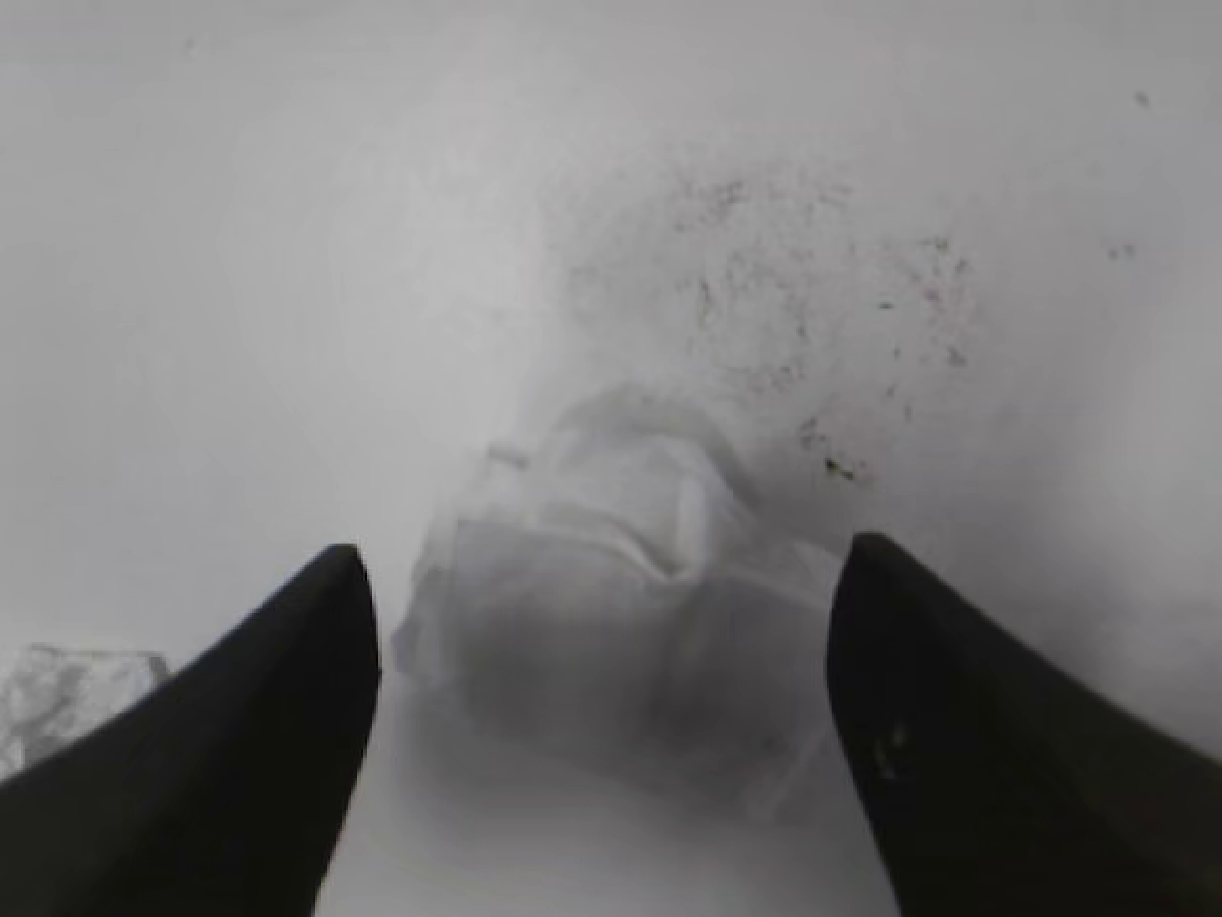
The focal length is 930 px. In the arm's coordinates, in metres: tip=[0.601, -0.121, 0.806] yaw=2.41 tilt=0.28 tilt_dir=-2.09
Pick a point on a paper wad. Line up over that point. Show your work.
Paper wad: pixel (621, 575)
Going straight down, the gripper lands at: (609, 591)
Gap right in the image ≈ 0.002 m
Gap up in the image ≈ 0.003 m
Image right, in the arm's axes = (cos(yaw), sin(yaw)) = (cos(2.41), sin(2.41)) = (-0.744, 0.668)
Image up, in the arm's axes = (-sin(yaw), cos(yaw)) = (-0.668, -0.744)
Move = gap right · image right + gap up · image up = 0.002 · (-0.744, 0.668) + 0.003 · (-0.668, -0.744) = (-0.003, -0.001) m
Goal = tip + move = (0.601, -0.121) + (-0.003, -0.001) = (0.598, -0.122) m
Length of the move = √((-0.003)² + (-0.001)²) = 0.003 m
Lined up before the move (within 0.02 m)? 0.003 < 0.02, so yes
